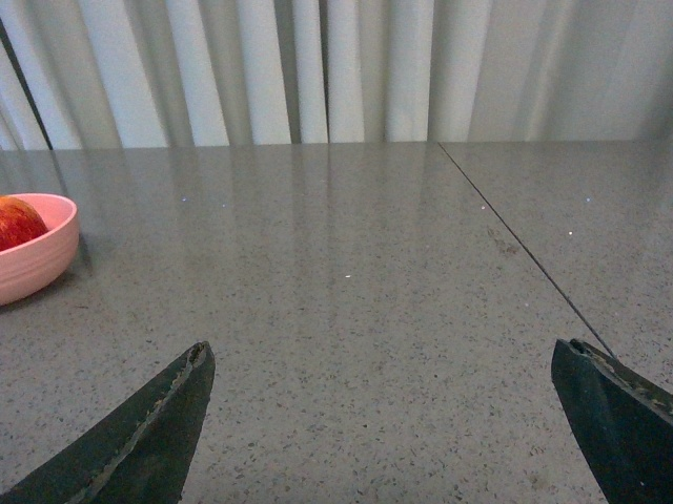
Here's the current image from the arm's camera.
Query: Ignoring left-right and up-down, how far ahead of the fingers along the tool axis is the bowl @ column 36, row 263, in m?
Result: 0.185 m
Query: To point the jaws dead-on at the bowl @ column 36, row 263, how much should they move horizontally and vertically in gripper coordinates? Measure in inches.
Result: 9.0 in left; 3.4 in down
